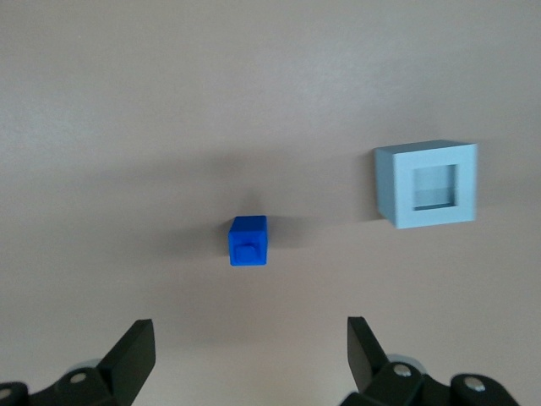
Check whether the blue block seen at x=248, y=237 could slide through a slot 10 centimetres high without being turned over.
yes
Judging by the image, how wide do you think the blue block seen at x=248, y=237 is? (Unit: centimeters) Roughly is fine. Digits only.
5
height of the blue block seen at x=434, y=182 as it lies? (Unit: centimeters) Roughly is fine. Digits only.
8
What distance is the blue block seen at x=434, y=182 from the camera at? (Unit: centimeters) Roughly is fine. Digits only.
39
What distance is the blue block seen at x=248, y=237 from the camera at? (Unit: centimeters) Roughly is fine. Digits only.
40
